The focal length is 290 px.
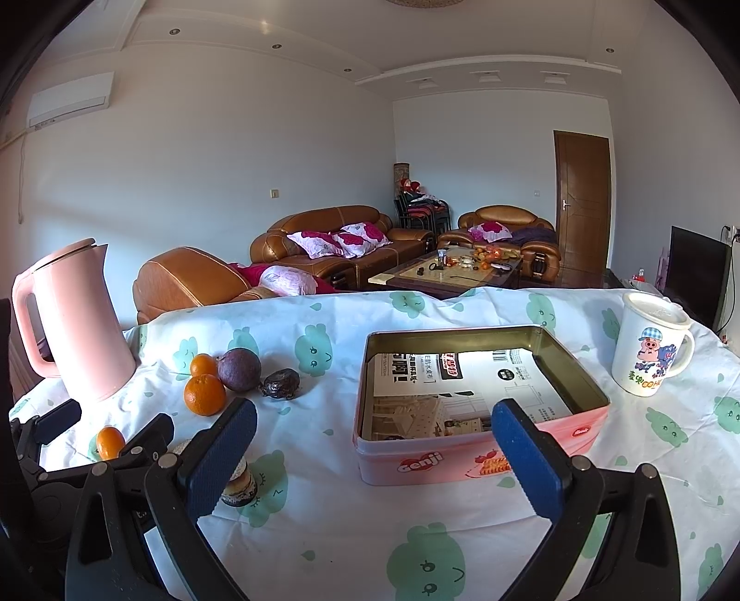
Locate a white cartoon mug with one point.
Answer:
[650,351]

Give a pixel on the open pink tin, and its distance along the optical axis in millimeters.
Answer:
[577, 432], 155 millimeters

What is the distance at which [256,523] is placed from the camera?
0.465 feet

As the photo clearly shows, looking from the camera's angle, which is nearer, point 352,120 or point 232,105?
point 232,105

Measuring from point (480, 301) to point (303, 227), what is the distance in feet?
8.63

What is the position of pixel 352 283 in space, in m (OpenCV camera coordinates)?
(-0.170, -0.292, 2.328)

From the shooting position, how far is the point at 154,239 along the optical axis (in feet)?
5.53

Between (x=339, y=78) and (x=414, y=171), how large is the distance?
6.506 feet

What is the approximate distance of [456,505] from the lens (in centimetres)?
15.4

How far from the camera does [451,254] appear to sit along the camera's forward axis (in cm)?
220.6

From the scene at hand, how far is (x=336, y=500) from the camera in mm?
165

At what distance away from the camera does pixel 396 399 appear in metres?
0.26

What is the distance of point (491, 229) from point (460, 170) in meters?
1.30

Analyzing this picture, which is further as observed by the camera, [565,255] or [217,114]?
[565,255]

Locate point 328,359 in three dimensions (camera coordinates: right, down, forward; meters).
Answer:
(-0.051, 0.047, 0.320)

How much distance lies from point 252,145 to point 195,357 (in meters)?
2.76

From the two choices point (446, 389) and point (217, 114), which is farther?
point (217, 114)

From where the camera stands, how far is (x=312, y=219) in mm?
2791

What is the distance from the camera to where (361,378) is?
0.731 feet
